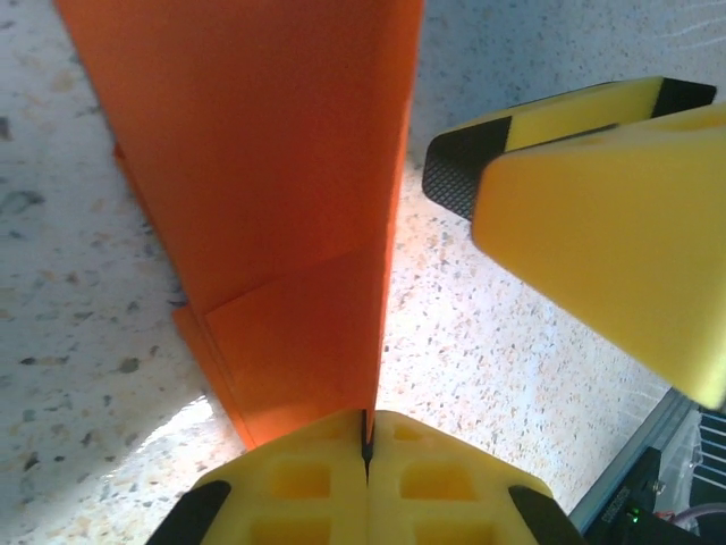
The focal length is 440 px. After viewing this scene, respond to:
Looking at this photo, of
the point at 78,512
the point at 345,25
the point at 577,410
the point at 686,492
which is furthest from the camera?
the point at 686,492

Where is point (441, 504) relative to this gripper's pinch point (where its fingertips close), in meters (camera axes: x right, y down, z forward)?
(0.009, -0.003, -0.035)

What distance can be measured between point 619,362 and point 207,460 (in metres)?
0.303

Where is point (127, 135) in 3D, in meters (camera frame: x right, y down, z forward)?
(-0.045, -0.026, 0.083)

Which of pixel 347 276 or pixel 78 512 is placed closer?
pixel 78 512

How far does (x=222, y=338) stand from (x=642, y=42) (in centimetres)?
28.8

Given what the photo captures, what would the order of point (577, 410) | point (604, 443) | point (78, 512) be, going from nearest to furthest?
point (78, 512) < point (577, 410) < point (604, 443)

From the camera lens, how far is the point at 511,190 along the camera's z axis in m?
0.070

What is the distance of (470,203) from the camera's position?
114mm

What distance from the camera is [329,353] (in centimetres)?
12.2

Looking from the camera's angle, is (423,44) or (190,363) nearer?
(190,363)

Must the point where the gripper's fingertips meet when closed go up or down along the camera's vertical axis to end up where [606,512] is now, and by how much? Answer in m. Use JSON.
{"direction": "down", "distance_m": 0.151}

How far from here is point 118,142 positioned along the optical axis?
84 mm

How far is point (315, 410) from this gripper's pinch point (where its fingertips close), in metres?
0.032

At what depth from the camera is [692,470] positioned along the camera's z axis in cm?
58.3

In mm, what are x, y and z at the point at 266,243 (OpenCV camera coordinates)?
(-23, -7, 106)

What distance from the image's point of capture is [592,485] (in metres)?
0.320

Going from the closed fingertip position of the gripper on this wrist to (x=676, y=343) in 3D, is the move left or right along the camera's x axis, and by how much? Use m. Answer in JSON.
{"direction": "right", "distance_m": 0.039}

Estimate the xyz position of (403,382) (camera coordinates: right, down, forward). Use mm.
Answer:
(14, 38, 152)

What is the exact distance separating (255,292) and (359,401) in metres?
0.047

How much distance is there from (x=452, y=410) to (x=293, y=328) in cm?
9.1

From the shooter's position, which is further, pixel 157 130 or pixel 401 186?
pixel 401 186

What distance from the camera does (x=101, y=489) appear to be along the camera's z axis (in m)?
0.091

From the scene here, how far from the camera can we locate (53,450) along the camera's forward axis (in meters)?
0.084

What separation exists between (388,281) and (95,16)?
9.5 cm

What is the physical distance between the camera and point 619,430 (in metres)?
0.341
